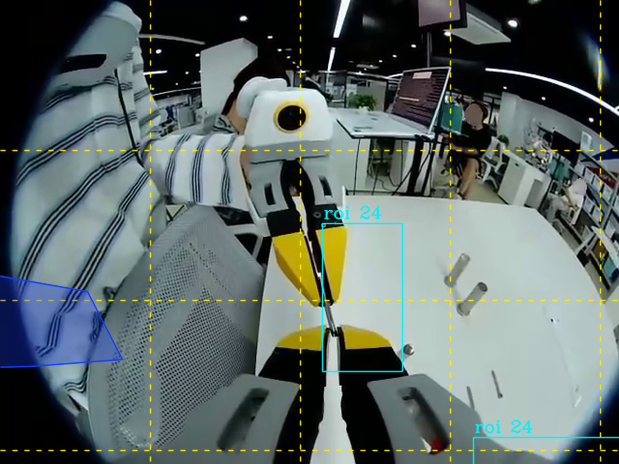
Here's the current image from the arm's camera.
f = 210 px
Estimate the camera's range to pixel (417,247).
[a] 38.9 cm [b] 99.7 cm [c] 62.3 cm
a
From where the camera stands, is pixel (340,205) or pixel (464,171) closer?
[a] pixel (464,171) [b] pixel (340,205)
b
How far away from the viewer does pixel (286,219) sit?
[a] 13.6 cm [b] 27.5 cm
a
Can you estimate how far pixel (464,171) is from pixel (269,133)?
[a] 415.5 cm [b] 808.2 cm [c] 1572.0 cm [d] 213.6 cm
d
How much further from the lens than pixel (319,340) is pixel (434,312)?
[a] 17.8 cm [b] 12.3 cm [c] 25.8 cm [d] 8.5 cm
a
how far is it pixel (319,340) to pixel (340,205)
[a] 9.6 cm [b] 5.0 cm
a
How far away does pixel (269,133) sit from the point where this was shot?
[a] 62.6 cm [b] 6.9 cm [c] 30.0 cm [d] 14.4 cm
d
